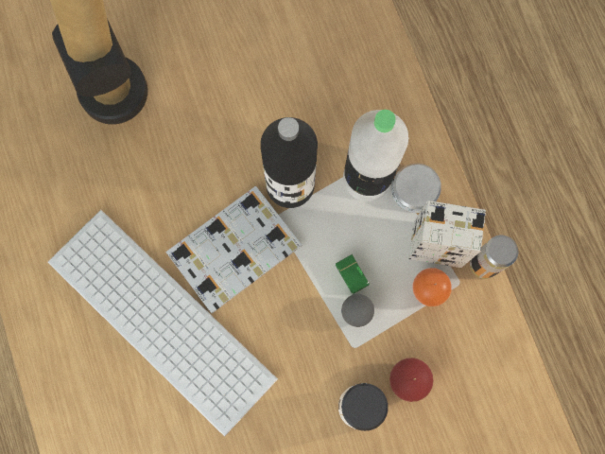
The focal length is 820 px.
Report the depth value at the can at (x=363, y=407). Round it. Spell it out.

one hundred twenty-nine centimetres

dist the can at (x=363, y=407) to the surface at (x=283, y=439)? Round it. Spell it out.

eighteen centimetres

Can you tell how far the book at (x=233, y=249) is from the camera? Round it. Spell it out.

one hundred forty-four centimetres

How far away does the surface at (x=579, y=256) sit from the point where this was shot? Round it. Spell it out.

two hundred eighteen centimetres

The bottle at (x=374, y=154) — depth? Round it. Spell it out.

one hundred twenty-three centimetres

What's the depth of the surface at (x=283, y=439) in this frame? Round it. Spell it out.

one hundred thirty-eight centimetres

